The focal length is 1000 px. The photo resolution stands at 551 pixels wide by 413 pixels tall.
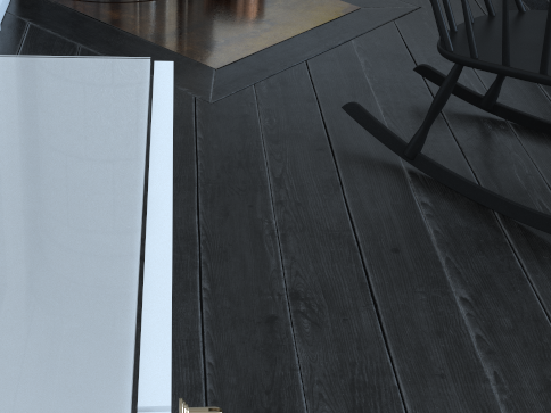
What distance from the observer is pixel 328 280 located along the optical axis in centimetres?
212

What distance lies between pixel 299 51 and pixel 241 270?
1.15 m

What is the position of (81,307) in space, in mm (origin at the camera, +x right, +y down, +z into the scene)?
(-1825, 931, 9748)

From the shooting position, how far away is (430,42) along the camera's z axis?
3.22 meters

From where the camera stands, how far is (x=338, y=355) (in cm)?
193

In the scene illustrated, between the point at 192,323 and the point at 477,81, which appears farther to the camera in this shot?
the point at 477,81

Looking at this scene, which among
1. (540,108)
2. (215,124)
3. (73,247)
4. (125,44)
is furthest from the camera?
(73,247)

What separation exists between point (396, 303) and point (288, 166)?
1.84ft

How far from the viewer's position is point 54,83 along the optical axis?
1023 cm

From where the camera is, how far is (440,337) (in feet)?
6.52

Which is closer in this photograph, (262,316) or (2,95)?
(262,316)

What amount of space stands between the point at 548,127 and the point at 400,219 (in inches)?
25.0

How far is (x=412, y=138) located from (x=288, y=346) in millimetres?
760

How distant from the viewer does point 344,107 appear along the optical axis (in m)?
2.62

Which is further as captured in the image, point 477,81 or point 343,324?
point 477,81

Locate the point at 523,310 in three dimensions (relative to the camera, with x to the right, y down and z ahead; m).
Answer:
(0.50, 0.21, 2.07)

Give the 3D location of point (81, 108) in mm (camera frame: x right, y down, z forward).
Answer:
(-1980, -997, 10232)

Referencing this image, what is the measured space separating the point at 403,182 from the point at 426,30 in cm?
102

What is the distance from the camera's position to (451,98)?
9.44 ft

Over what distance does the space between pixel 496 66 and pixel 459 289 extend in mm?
501

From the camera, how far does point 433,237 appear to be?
2.27 metres

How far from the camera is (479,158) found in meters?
2.59

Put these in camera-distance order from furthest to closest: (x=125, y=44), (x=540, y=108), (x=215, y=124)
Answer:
(x=125, y=44) > (x=540, y=108) > (x=215, y=124)
